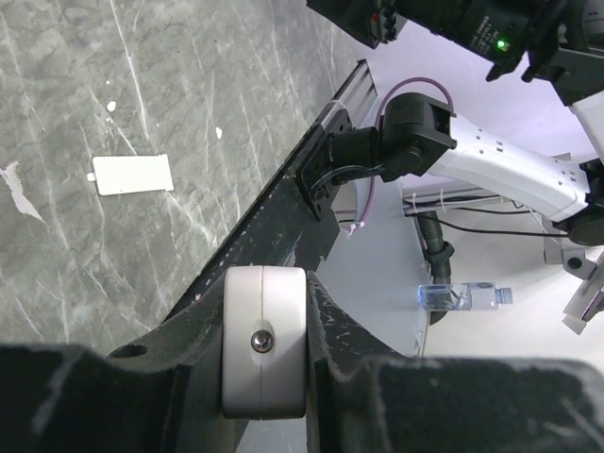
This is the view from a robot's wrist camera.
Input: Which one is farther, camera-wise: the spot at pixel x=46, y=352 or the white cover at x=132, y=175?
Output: white cover at x=132, y=175
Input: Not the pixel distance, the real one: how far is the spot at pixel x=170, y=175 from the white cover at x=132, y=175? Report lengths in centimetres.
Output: 3.5
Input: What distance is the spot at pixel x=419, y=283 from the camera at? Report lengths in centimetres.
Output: 90.3
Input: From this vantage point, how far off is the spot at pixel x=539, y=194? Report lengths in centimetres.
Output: 48.4
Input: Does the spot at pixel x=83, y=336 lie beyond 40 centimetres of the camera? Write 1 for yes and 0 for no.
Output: 0
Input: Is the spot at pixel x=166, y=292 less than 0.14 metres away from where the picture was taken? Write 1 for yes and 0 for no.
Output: 0
